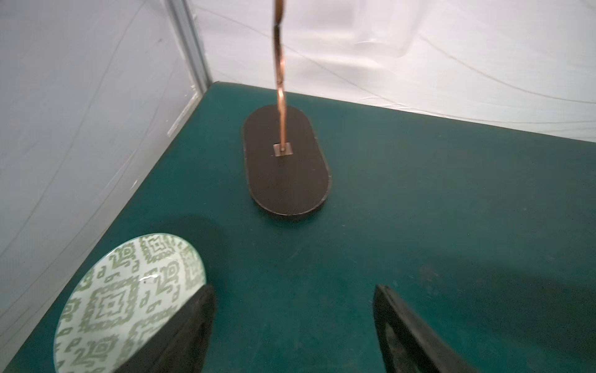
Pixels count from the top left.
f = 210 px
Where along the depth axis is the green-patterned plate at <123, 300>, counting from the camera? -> 0.208 meters
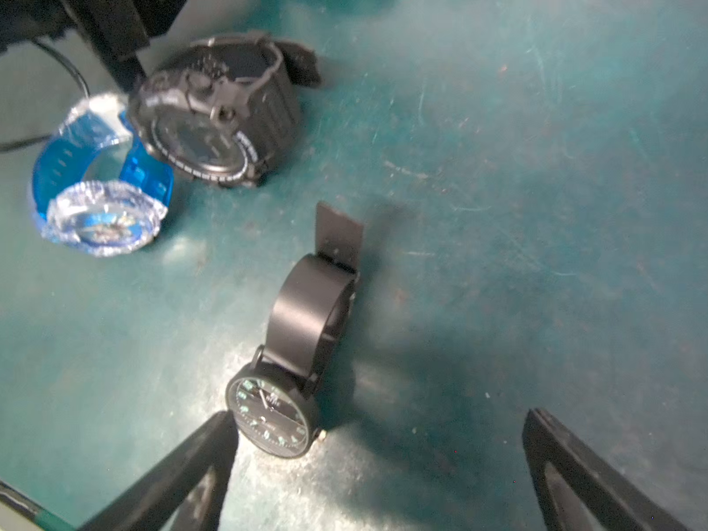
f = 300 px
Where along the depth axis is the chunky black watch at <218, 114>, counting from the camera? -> 0.121 meters
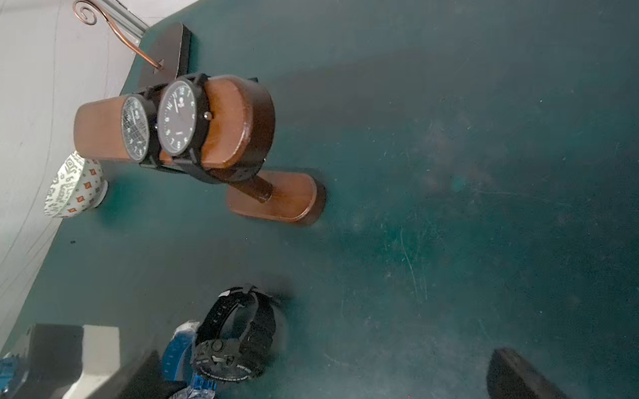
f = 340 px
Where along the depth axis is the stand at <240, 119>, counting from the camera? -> 0.170 meters
